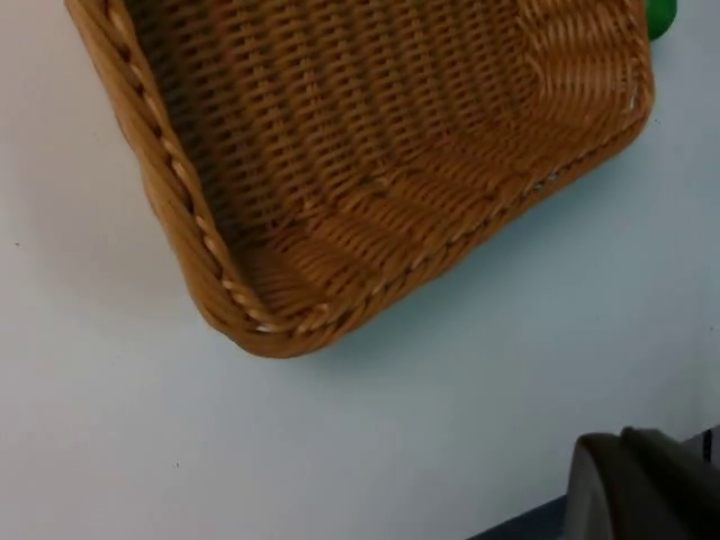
**Question:** What is the distance between the camera and pixel (x=596, y=296), in millimeters?
**Answer:** around 454 mm

**Question:** I need to know which is nearer the camera, pixel (x=16, y=51) or pixel (x=264, y=434).
**Answer:** pixel (x=16, y=51)

**Question:** Determine the distance from pixel (x=561, y=442) to pixel (x=353, y=17). I need it in millimeters.
**Answer:** around 291 mm

